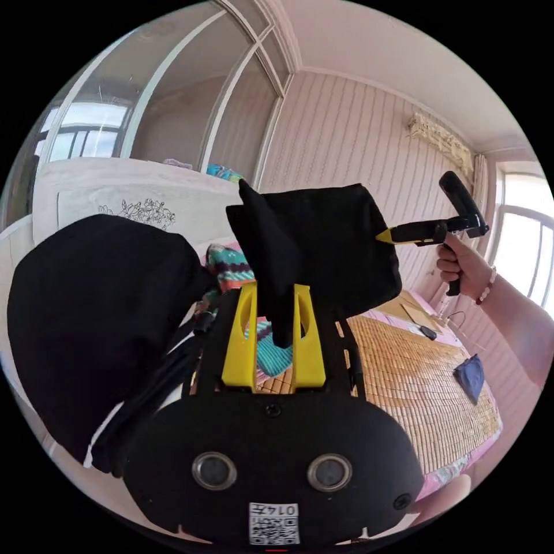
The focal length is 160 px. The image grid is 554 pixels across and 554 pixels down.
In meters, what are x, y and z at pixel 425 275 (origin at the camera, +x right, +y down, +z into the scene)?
(2.027, -0.104, 1.704)

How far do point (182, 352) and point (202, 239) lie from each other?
916 mm

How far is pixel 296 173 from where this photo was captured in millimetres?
1677

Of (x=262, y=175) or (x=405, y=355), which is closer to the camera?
(x=405, y=355)

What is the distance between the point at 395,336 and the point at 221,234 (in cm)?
136.4

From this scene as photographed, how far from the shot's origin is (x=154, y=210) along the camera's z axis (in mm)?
567

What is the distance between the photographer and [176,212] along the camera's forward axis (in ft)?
2.29

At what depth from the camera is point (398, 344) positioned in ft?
2.38

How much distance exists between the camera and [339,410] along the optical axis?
0.146 ft

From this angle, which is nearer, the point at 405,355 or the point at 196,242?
the point at 405,355

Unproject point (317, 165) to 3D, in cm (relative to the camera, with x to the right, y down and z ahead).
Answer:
(44.4, -136.5, 158.3)

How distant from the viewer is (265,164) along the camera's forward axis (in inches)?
66.09

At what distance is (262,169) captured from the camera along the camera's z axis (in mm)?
1702

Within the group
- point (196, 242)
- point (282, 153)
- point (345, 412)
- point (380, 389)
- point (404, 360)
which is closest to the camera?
point (345, 412)

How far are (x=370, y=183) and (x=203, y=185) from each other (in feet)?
5.82

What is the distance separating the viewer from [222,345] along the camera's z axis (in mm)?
74

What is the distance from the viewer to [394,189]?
4.789 feet

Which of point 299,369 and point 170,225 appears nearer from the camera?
point 299,369

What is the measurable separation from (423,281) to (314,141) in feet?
7.59

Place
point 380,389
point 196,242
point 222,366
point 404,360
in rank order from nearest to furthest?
point 222,366 < point 380,389 < point 404,360 < point 196,242

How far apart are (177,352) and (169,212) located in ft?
2.41

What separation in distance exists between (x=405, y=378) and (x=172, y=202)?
137.3 centimetres

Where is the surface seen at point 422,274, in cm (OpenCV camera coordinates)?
(197.2, -11.9, 171.3)
